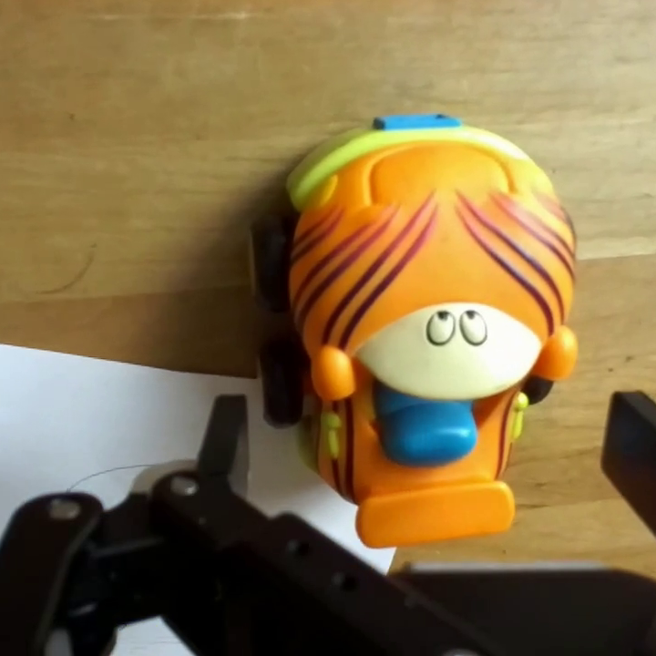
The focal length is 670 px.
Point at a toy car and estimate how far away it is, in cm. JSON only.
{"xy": [413, 270], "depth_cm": 15.9}
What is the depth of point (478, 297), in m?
0.161
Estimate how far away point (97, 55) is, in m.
0.184
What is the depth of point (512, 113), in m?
0.206
